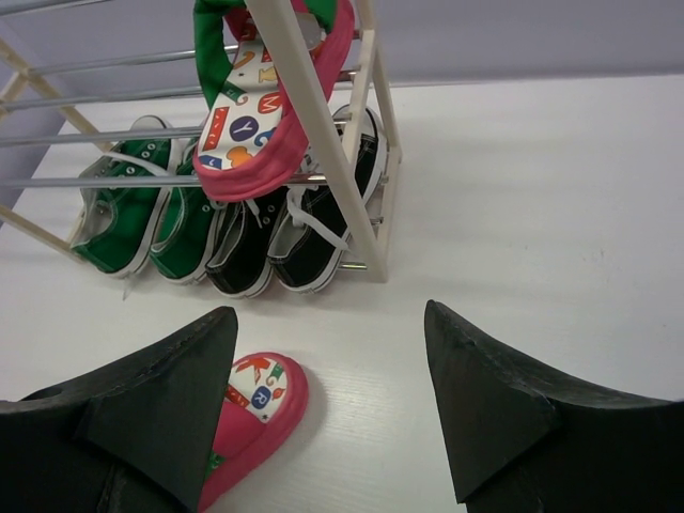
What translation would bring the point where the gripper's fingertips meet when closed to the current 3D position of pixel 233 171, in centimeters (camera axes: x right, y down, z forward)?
(-7.3, -8.2, 15.1)

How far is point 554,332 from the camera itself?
1.358 ft

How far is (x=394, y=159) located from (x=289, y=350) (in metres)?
0.266

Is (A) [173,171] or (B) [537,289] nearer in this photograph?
(B) [537,289]

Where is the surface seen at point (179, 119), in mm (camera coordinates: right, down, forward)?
(-277, -236, 705)

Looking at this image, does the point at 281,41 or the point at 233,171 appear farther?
the point at 233,171

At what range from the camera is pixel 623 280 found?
1.373ft

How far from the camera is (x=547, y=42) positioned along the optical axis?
1.679ft

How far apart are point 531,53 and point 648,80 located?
0.143 metres

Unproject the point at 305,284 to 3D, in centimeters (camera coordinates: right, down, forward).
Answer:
(-4.1, 2.6, 44.2)

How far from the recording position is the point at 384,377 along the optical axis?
437 mm

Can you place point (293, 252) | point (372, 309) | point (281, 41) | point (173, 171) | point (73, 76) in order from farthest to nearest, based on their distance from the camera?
point (73, 76) > point (173, 171) > point (372, 309) > point (293, 252) > point (281, 41)

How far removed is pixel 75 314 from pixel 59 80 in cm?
50.5

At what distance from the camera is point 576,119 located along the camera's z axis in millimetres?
516

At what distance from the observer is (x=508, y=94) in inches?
22.01

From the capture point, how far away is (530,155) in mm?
510

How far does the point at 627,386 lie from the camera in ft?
1.239

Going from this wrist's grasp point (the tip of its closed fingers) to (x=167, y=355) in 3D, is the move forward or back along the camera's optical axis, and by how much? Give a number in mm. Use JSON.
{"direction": "back", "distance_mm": 53}

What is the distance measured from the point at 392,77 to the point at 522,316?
390mm

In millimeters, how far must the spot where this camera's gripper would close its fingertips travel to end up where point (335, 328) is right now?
331

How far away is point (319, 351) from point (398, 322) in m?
0.093

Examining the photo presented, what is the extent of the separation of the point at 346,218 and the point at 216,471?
0.249 m

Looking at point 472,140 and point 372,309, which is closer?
point 372,309

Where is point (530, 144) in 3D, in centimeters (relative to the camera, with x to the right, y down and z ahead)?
(23.0, -14.1, 51.7)

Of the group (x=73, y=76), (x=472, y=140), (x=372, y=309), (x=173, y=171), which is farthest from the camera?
(x=73, y=76)

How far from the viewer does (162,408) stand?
0.090m

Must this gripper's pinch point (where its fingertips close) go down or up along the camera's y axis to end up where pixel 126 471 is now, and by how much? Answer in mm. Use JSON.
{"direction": "down", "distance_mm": 19}
